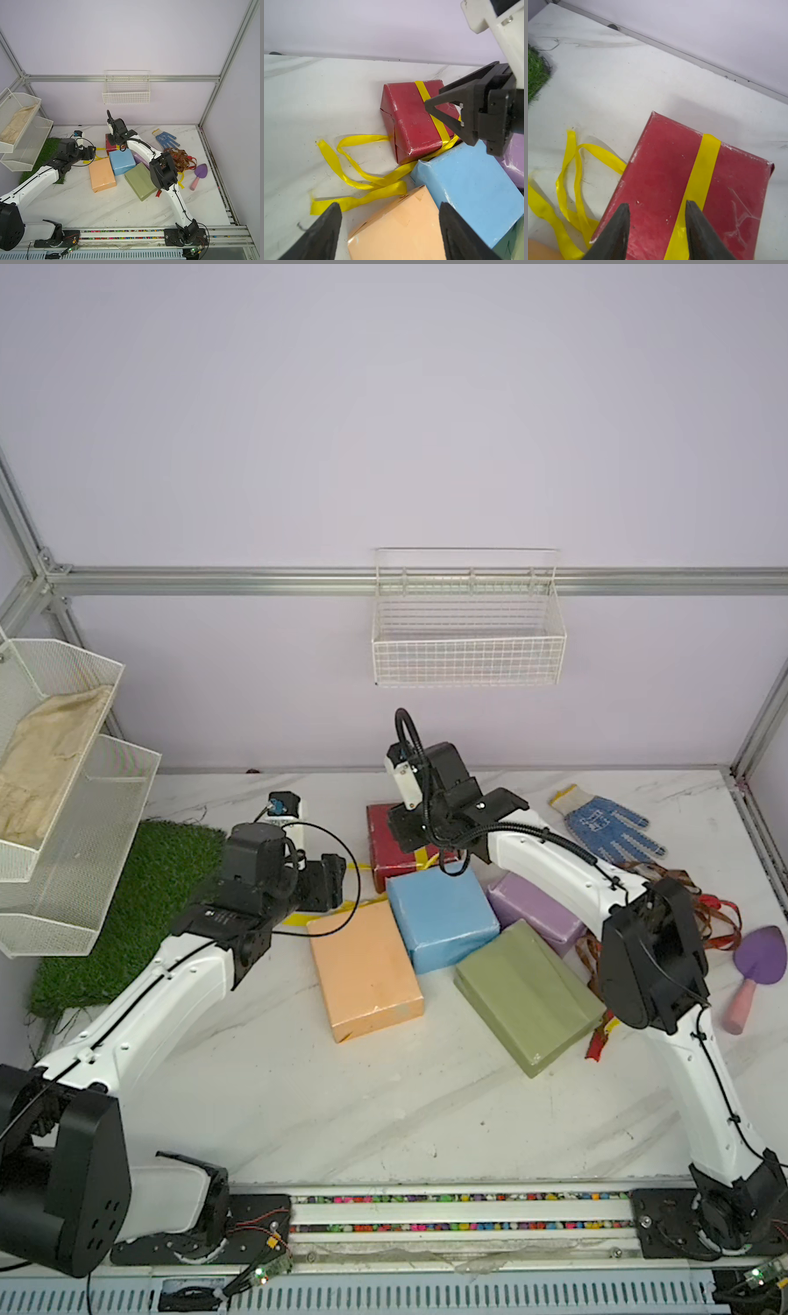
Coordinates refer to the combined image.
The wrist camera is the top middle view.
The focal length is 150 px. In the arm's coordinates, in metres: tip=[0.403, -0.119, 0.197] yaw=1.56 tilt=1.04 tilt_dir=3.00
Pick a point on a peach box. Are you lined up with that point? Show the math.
Peach box: pixel (397, 230)
Going straight down, the gripper lands at: (373, 218)
Gap right in the picture ≈ 0.031 m
Gap up in the picture ≈ -0.012 m
Picture right, in the arm's axes = (cos(yaw), sin(yaw)) = (cos(1.56), sin(1.56)) = (0.011, 1.000)
Picture up, in the arm's axes = (-sin(yaw), cos(yaw)) = (-1.000, 0.011)
Move = gap right × picture right + gap up × picture up = 0.031 × (0.011, 1.000) + (-0.012) × (-1.000, 0.011) = (0.012, 0.031) m
Target = tip + move = (0.403, -0.119) + (0.012, 0.031) = (0.415, -0.088) m
Distance to move = √(0.012² + 0.031²) = 0.033 m
Lined up (within 0.02 m)? 0.033 ≥ 0.02, so no
